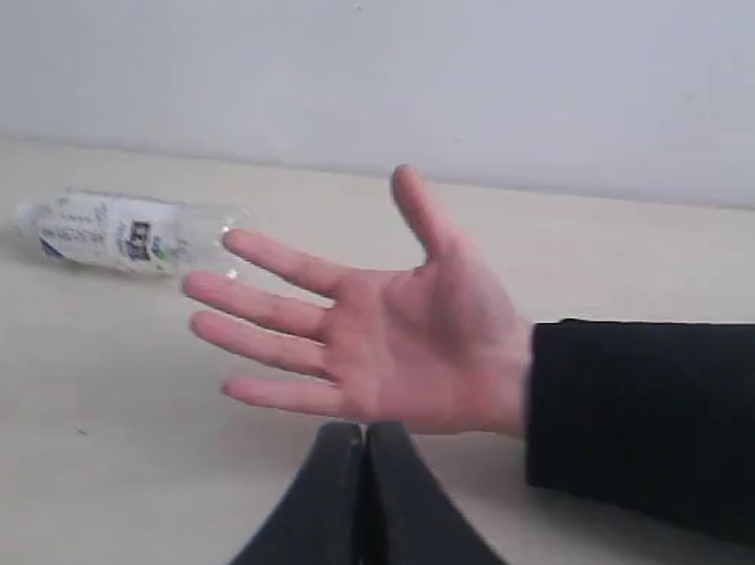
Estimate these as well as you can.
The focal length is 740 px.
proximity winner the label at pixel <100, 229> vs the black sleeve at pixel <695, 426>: black sleeve
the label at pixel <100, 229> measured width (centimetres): 5.5
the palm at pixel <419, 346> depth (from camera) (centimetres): 35.7
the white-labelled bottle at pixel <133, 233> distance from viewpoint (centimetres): 57.7
